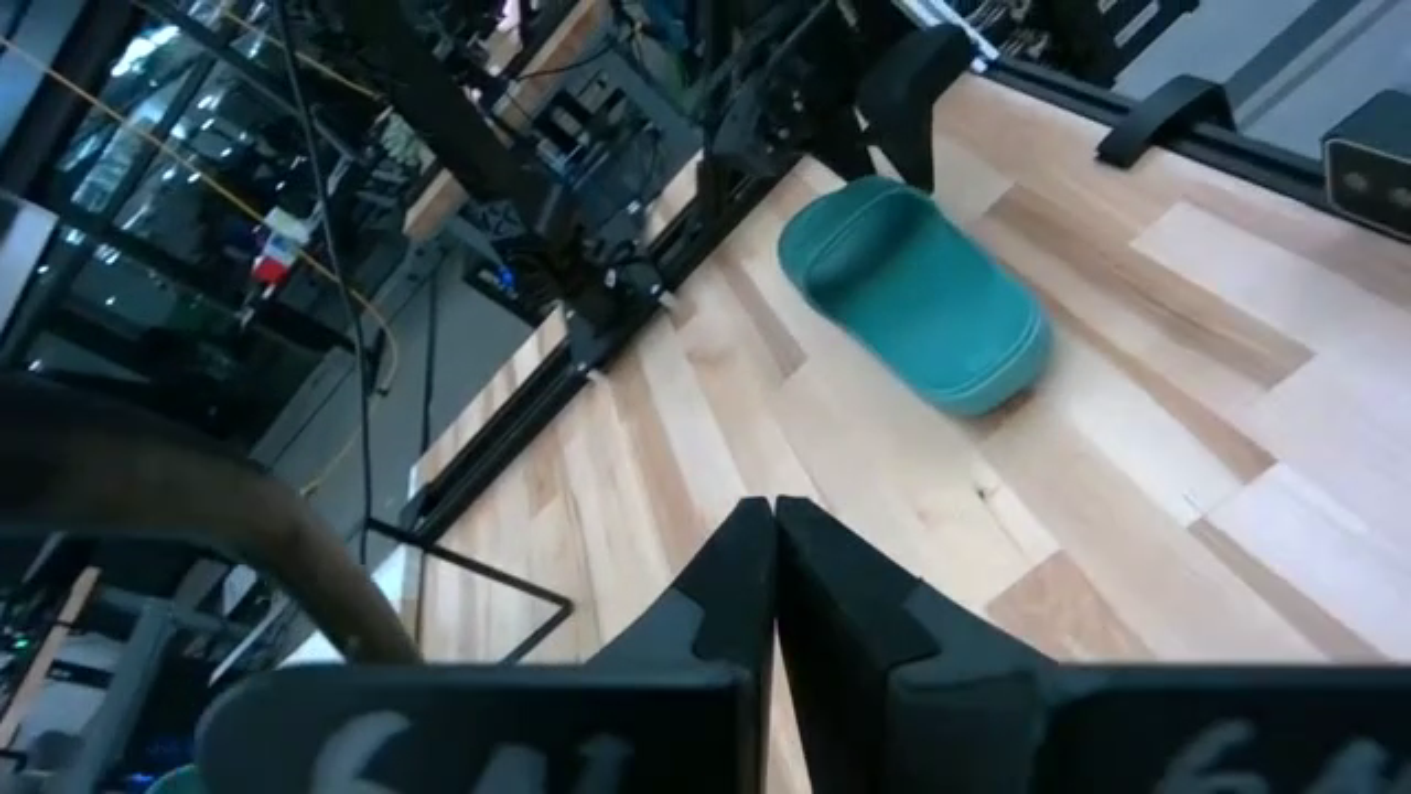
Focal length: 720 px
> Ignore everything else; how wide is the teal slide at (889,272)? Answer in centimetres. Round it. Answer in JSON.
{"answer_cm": 9}
